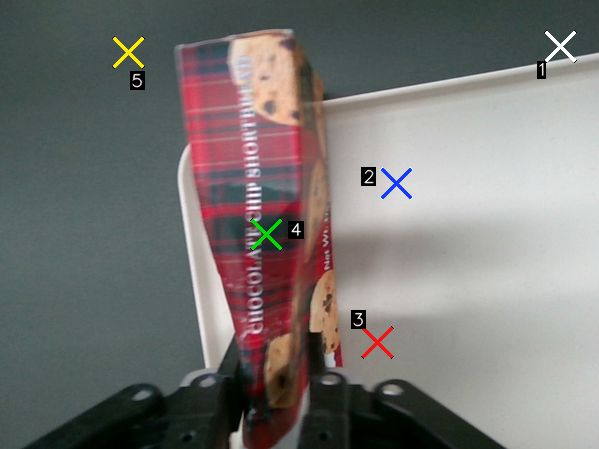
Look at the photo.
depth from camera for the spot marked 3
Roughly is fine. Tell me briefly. 0.22 m.
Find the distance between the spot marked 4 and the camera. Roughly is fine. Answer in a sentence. I'd estimate 0.11 m.
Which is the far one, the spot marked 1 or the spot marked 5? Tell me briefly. The spot marked 5.
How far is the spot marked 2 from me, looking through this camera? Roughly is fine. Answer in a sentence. That's 0.22 m.
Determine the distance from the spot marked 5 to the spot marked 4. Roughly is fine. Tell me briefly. Best guess: 0.20 m.
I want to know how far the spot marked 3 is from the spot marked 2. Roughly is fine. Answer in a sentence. I'd say 0.10 m.
